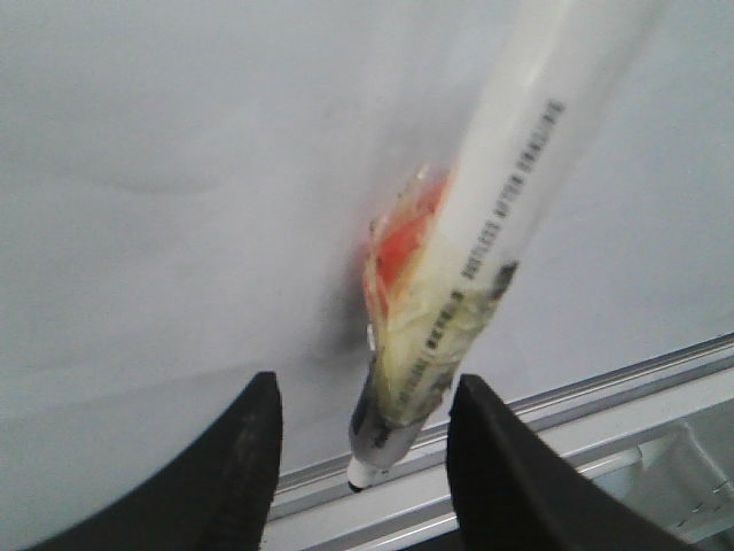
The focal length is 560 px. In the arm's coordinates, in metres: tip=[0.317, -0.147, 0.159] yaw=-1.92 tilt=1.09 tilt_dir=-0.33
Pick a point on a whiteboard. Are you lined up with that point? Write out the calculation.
Whiteboard: at (204, 154)
Going straight down, the gripper lands at: (365, 413)
Error right in the image ≈ -0.025 m
Error up in the image ≈ 0.015 m
Image right, in the arm's axes = (cos(yaw), sin(yaw)) = (cos(-1.92), sin(-1.92)) = (-0.342, -0.940)
Image up, in the arm's axes = (-sin(yaw), cos(yaw)) = (0.940, -0.342)
Move = error right × image right + error up × image up = -0.025 × (-0.342, -0.940) + 0.015 × (0.940, -0.342) = (0.023, 0.018) m
New position = tip + move = (0.317, -0.147) + (0.023, 0.018) = (0.340, -0.129) m
Distance to move = √(0.023² + 0.018²) = 0.029 m
Lined up (within 0.02 m)? 0.029 ≥ 0.02, so no
